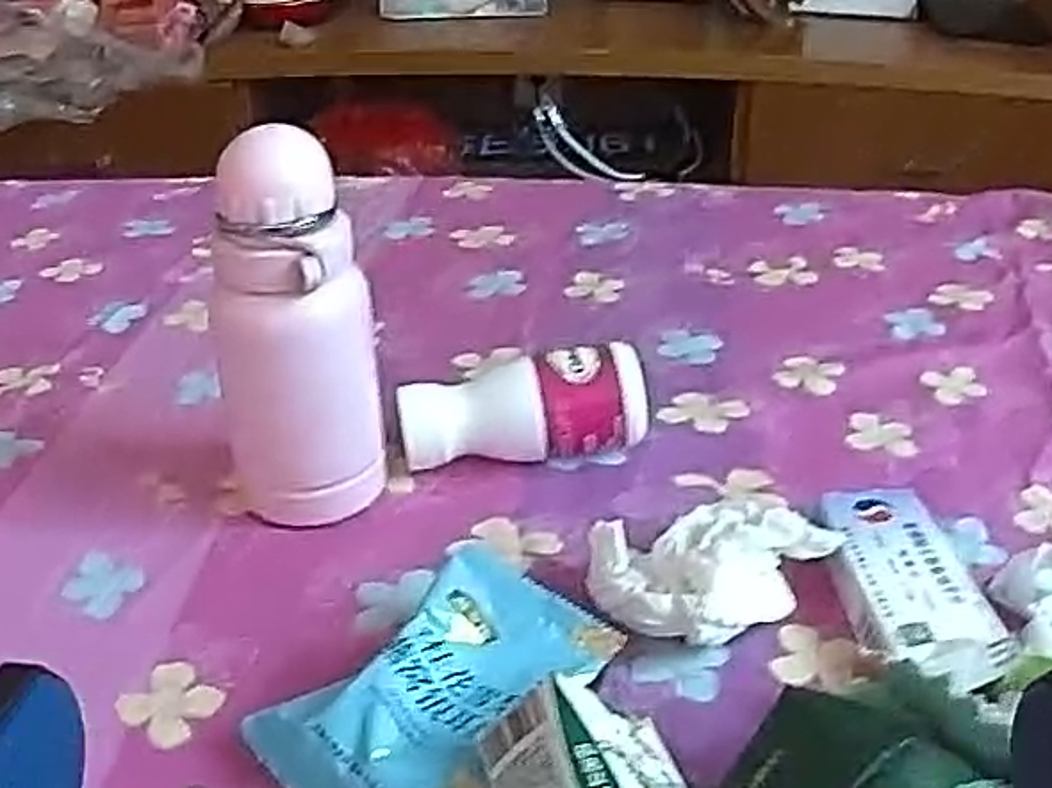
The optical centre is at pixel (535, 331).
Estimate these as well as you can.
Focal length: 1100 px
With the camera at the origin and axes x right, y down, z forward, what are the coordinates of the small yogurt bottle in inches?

(-0.1, 0.7, 19.0)

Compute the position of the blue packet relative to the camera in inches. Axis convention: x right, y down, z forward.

(-1.4, 4.4, 13.7)

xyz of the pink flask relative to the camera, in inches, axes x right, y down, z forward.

(-3.8, -0.4, 16.6)

